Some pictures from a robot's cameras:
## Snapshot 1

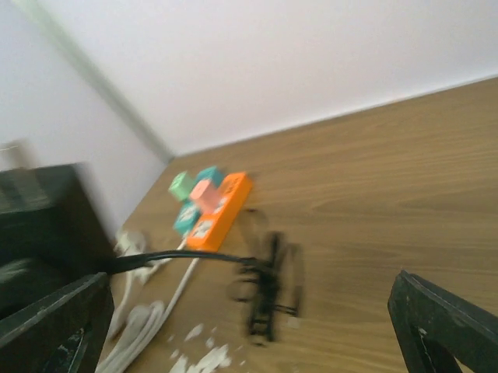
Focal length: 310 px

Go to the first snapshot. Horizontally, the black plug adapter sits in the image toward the left.
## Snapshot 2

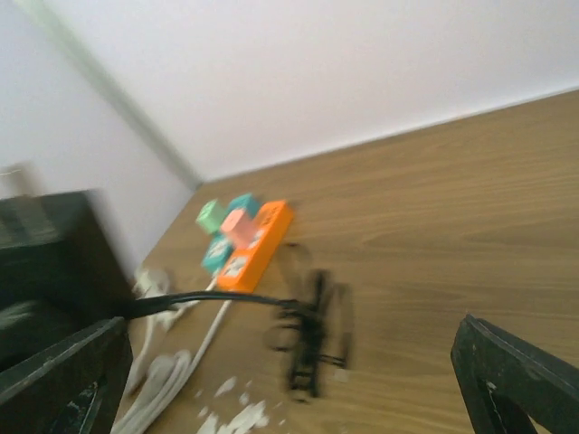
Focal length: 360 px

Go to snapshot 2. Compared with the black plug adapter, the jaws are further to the right in the image.
